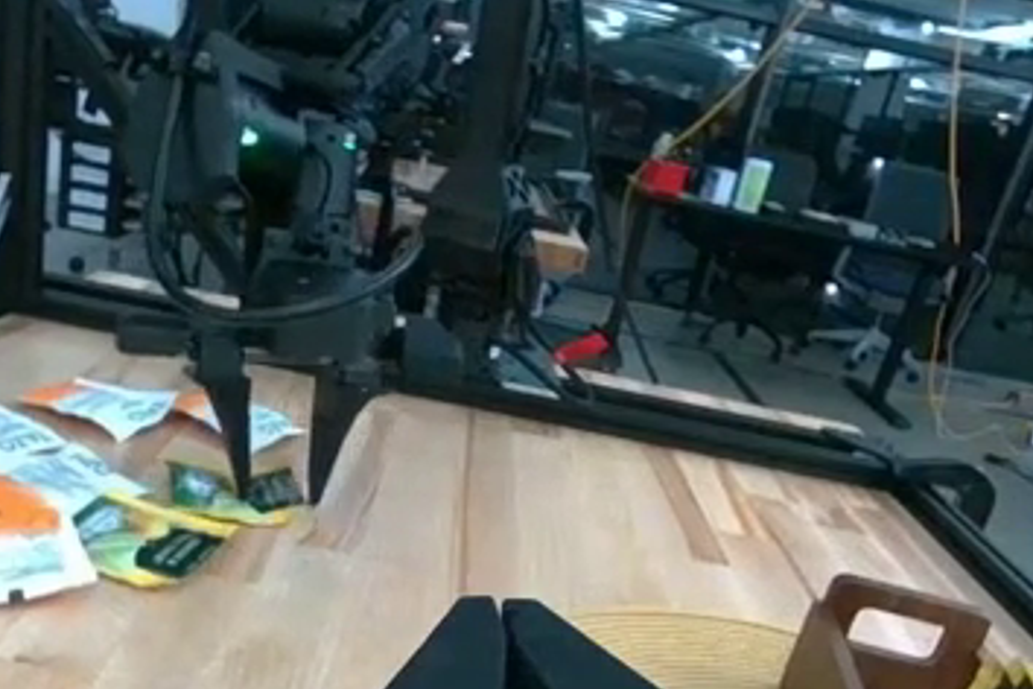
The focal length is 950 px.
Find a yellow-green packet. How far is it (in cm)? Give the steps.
Position in the image: (208, 497)
Edge pixels: (172, 491), (303, 498)
Span in the image = sqrt((303 - 172)^2 + (498 - 491)^2) = 131 px
Physical span ≈ 7.4 cm
Distance from the camera = focal length * physical span / span in the image = 950 * 7.4 / 131 = 53.7 cm
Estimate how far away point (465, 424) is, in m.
0.718
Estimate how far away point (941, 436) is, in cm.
377.9
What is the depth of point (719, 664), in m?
0.467
